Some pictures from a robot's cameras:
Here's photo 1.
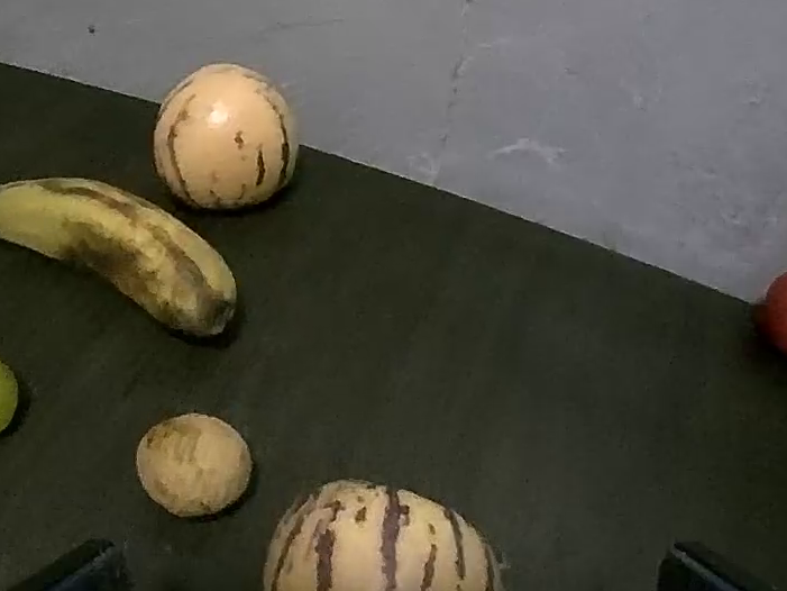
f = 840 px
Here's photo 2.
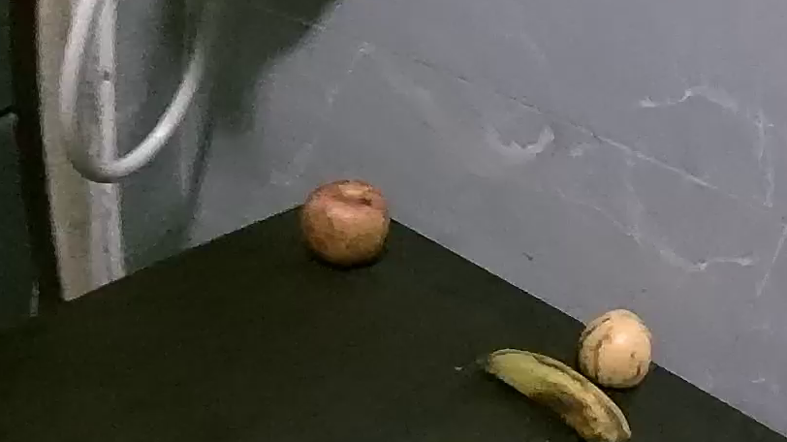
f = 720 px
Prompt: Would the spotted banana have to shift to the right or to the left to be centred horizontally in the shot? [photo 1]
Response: Right.

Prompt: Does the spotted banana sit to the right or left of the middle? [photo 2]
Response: Right.

